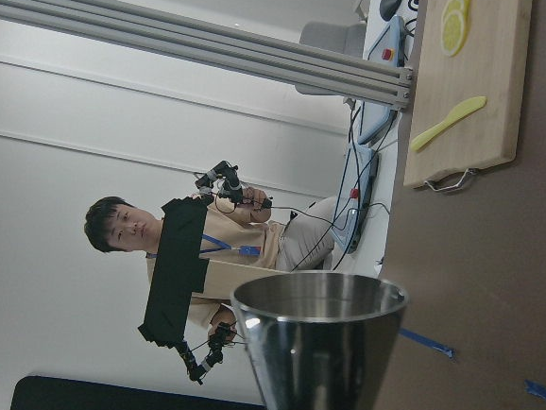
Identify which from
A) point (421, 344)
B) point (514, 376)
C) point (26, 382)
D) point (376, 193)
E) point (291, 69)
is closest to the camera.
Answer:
point (514, 376)

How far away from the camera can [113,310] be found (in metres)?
2.461

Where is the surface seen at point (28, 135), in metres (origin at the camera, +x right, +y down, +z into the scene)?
(-1.389, -0.395, 2.537)

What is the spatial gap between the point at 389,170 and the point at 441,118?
487 mm

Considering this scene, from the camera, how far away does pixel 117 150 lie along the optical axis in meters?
2.595

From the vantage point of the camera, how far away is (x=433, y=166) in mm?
586

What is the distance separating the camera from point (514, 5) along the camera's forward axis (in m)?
0.468

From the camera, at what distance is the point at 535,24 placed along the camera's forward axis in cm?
45.4

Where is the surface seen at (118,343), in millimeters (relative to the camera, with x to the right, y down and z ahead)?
(-856, 768, 2438)

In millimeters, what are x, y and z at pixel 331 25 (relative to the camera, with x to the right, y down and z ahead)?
(315, -971, 2399)

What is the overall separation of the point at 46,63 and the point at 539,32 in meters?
2.746

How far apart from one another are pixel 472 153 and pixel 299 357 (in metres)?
0.407

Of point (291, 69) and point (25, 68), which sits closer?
point (291, 69)

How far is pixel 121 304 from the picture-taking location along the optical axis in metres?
2.471

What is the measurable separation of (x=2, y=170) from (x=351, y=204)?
2.170m

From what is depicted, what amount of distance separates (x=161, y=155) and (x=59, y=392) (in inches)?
55.02

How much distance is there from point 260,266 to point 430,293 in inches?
48.55

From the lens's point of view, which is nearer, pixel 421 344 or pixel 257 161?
pixel 421 344

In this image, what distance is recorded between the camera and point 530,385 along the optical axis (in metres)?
0.367

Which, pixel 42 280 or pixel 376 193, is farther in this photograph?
pixel 42 280

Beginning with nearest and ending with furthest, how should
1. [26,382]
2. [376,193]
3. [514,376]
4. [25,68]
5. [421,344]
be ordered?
[514,376] → [421,344] → [376,193] → [26,382] → [25,68]

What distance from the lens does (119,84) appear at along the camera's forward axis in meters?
2.627

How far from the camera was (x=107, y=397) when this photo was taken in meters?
2.329
